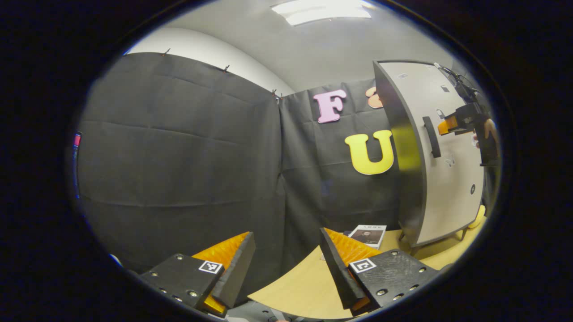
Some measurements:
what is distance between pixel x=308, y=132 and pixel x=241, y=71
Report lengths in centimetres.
132.8 cm.
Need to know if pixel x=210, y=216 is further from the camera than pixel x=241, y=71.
No.
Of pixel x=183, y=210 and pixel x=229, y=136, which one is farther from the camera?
Pixel x=229, y=136.
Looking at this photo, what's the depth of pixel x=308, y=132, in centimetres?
114.8 cm.
